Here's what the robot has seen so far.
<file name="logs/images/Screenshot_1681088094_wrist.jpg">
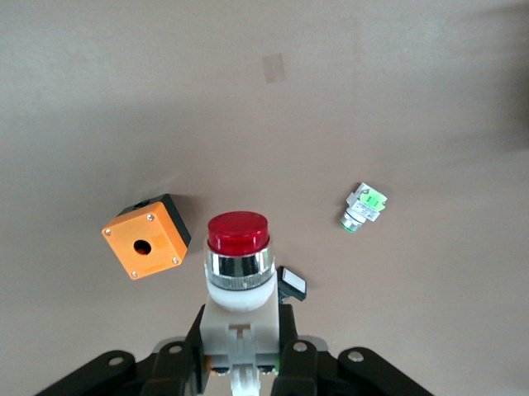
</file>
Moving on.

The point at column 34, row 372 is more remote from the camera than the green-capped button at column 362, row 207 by 14.1 cm.
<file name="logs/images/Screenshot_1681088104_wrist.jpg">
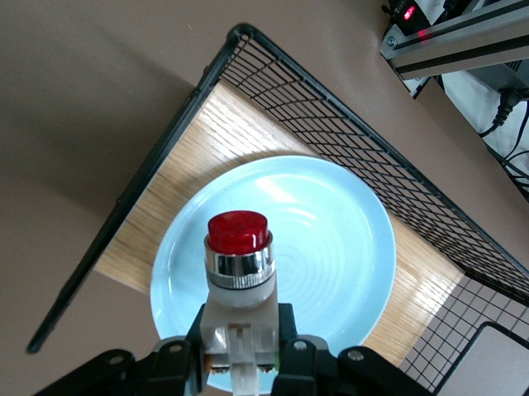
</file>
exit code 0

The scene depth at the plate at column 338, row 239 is 25.6 cm.
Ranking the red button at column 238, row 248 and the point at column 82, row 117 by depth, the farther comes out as the point at column 82, row 117.
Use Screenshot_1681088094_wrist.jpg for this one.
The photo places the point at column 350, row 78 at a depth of 37.6 cm.
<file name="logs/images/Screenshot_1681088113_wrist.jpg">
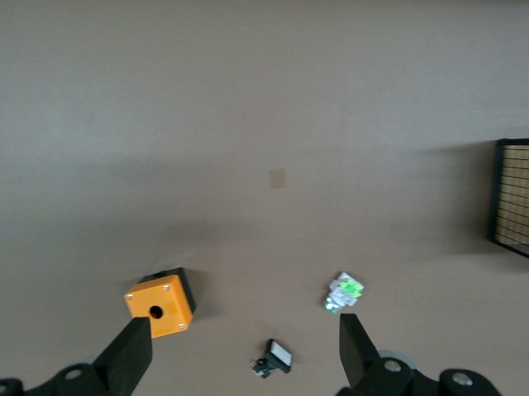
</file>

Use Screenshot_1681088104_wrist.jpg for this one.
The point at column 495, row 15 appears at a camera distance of 27.0 cm.
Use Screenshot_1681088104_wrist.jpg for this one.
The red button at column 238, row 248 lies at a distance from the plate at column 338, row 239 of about 15.6 cm.
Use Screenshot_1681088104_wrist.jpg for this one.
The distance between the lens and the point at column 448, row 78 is 44.2 cm.
